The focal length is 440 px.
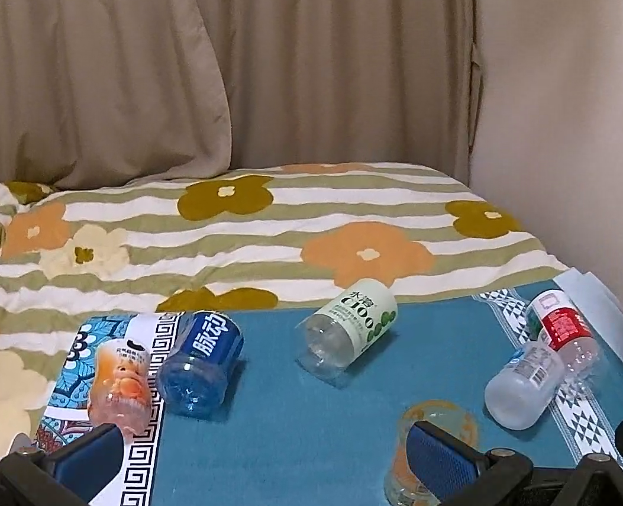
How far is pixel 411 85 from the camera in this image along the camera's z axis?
5.013ft

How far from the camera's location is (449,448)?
0.362 feet

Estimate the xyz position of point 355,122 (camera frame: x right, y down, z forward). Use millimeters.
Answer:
(167, -482, 1569)

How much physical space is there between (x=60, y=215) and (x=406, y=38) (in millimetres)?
1292

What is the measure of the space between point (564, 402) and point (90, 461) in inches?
18.24

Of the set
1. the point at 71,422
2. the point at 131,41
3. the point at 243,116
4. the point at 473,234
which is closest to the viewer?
the point at 71,422

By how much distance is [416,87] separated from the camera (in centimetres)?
153.2

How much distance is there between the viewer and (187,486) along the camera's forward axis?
320 mm

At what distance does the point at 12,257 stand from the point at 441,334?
111.3cm

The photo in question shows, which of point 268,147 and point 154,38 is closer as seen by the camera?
point 154,38

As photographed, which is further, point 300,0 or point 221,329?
point 300,0

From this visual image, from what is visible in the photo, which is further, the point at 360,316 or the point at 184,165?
the point at 184,165

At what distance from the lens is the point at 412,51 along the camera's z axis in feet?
4.780

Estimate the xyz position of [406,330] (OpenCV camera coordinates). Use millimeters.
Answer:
(112, 88, 502)

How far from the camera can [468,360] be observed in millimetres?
458

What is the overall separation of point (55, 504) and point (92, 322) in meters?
0.499

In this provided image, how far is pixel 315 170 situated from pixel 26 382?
3.459ft

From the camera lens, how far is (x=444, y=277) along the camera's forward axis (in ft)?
3.019

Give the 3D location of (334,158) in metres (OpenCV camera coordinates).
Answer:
(0.089, -0.352, 1.621)

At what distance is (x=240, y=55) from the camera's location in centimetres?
138.1

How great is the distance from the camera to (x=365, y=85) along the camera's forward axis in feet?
4.937

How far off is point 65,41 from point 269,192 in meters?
0.863

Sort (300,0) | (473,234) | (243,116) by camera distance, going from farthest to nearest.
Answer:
(243,116)
(300,0)
(473,234)
